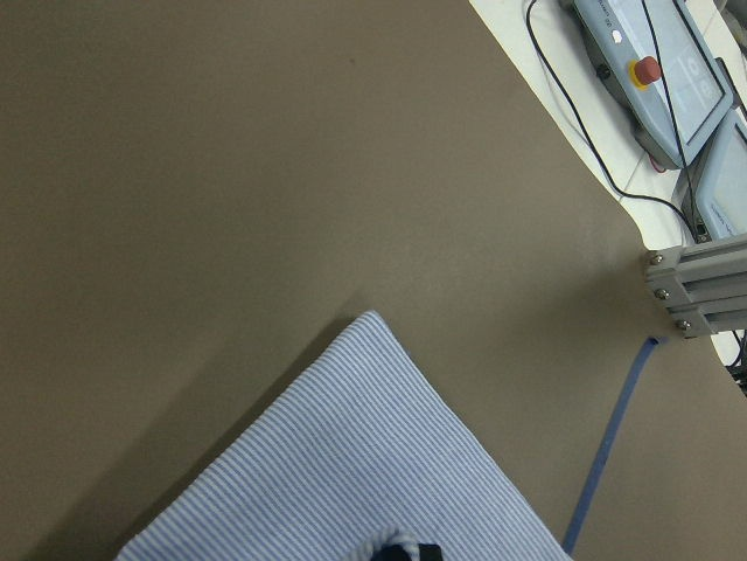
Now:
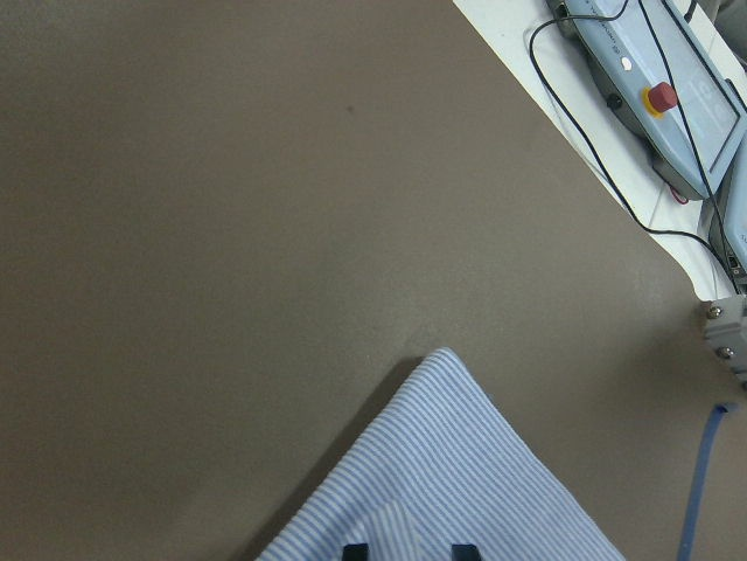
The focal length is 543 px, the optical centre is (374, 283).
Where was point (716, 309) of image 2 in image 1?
[658, 256]
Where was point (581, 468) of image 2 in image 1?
[522, 369]
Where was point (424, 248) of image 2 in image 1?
[406, 182]
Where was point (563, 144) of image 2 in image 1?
[536, 105]
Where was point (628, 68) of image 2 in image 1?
[618, 41]
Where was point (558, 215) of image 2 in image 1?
[525, 166]
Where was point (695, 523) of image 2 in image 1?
[616, 427]
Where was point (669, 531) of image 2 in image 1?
[592, 429]
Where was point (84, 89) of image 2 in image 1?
[144, 34]
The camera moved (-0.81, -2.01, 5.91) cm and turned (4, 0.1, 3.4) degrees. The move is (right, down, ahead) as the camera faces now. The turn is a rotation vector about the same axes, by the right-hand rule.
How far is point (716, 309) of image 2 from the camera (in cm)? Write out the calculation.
Match in image 1: (658, 256)
Lens distortion: small
With the camera's turn undone = (658, 256) rotated by (-4, -0.1, -3.4) degrees = (655, 277)
Parallax in x = 655 - 716 = -61 px
Pixels from centre = 655 - 374 = 281 px
Depth = (focal length * move right - pixels from centre * move ahead) / parallax = (543 * (-0.81) - 281 * 5.91) / (-61) = (-439.83 - 1660.71) / (-61) = -2100.54 / (-61) = 34.4 cm
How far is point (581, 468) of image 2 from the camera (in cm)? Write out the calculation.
Match in image 1: (522, 369)
Lens distortion: small
With the camera's turn undone = (522, 369) rotated by (-4, -0.1, -3.4) degrees = (529, 399)
Parallax in y = 399 - 468 = -69 px
Pixels from centre = 399 - 283 = 116 px
Depth = (focal length * move down - pixels from centre * move ahead) / parallax = (543 * (-2.01) - 116 * 5.91) / (-69) = (-1091.43 - 685.56) / (-69) = -1776.99 / (-69) = 25.8 cm
